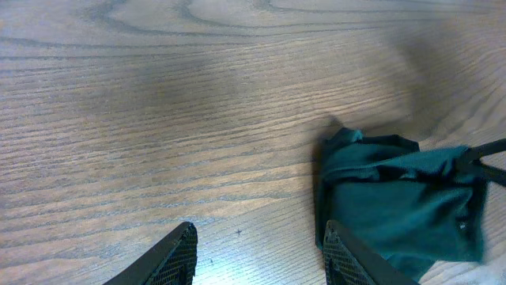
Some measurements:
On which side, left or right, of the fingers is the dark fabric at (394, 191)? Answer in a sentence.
Horizontally, the dark fabric at (394, 191) is offset from the gripper to the right.

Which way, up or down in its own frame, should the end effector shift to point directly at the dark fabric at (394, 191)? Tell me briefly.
It's down in the gripper's frame.

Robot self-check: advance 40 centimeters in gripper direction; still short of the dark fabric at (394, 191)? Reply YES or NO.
NO.

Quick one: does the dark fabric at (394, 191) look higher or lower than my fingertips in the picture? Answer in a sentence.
In the picture, the dark fabric at (394, 191) appears higher than the fingertips.

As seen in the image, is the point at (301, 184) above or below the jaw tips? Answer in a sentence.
In the image, the point at (301, 184) is above the jaw tips.

